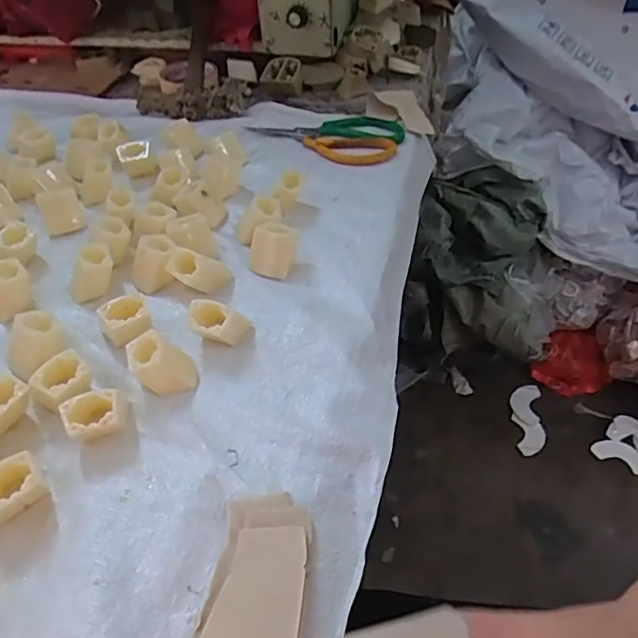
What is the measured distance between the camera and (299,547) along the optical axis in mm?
315

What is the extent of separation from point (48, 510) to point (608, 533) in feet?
3.402

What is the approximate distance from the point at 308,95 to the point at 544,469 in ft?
2.852

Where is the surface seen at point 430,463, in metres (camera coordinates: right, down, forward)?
(0.226, 0.294, 1.162)

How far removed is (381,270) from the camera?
0.511 metres

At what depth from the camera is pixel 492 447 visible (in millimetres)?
1207

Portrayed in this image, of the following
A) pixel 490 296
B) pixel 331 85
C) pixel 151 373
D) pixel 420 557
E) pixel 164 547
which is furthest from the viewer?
pixel 490 296

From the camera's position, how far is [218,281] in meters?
0.477

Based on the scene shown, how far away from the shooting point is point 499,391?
4.294 feet

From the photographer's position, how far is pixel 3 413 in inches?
14.63

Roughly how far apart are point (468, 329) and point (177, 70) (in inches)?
29.18

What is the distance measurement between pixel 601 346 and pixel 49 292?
1143 millimetres

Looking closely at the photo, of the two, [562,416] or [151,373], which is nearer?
[151,373]

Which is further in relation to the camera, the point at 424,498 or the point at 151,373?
the point at 424,498

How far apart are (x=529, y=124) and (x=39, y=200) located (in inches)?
39.90

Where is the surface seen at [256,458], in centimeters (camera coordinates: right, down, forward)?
(-4.1, 9.0, 36.8)

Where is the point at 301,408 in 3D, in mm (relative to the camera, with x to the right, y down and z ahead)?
(-12, 62, 396)

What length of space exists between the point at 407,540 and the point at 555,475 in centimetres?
34.1

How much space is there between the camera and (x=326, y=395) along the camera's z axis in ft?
1.324

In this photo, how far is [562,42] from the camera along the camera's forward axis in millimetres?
1163

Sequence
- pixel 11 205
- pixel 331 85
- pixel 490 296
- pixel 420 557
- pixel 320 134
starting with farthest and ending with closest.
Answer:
pixel 490 296 → pixel 420 557 → pixel 331 85 → pixel 320 134 → pixel 11 205

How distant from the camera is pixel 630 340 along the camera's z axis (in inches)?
47.28

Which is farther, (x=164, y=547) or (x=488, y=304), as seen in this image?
(x=488, y=304)
